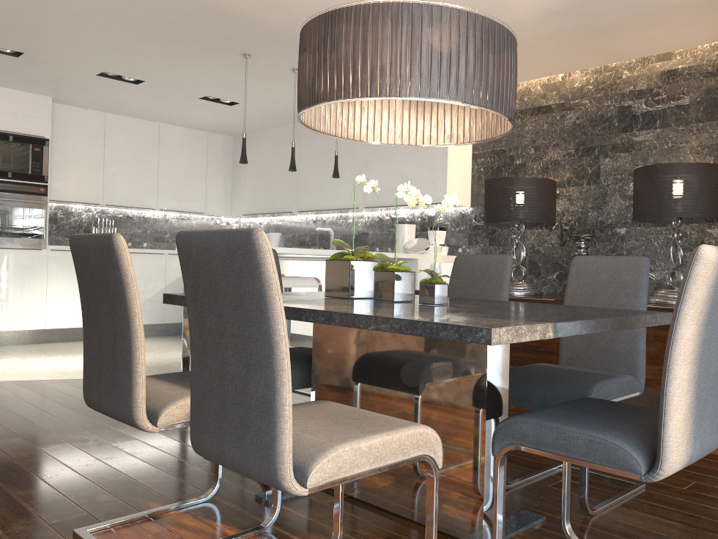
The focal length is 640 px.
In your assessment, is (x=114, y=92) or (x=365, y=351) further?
(x=114, y=92)

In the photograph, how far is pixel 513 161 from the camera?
5670 mm

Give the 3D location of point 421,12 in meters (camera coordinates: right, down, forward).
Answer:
(0.20, -0.80, 1.99)

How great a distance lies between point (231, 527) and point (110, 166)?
20.1 feet

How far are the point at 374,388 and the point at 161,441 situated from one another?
142 cm

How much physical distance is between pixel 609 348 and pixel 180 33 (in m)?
3.72

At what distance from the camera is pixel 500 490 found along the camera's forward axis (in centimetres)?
180

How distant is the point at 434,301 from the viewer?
87.4 inches

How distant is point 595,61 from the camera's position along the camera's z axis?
4.75 m

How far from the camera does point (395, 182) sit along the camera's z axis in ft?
20.7

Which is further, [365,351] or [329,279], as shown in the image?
[329,279]

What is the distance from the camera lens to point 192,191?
8.19m

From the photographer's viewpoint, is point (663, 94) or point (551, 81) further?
point (551, 81)

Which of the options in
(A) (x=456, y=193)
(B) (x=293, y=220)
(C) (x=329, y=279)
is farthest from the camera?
(B) (x=293, y=220)

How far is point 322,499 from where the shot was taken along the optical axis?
2487 mm

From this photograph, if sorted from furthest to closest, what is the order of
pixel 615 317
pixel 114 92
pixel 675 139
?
pixel 114 92 → pixel 675 139 → pixel 615 317

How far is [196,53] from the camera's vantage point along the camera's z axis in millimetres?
5170

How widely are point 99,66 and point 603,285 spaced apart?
15.6ft

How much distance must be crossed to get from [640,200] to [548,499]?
251 centimetres

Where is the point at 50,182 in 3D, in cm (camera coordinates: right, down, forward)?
(-321, -91, 715)

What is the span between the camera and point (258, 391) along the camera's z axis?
142 centimetres

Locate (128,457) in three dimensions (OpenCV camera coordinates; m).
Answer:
(-1.03, 0.84, 3.04)

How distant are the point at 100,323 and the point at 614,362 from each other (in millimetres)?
1959
